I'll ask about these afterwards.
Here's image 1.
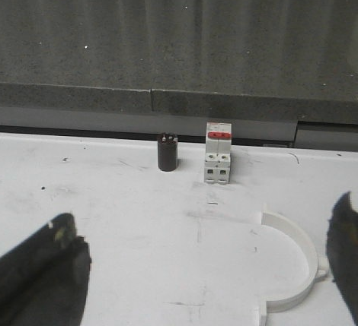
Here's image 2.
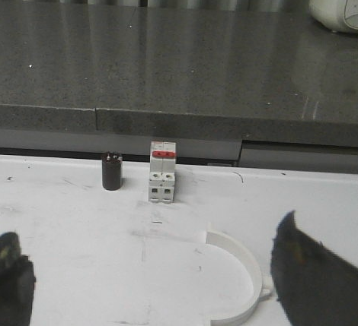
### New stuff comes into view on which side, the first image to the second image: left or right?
right

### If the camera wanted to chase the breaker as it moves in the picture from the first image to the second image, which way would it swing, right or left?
left

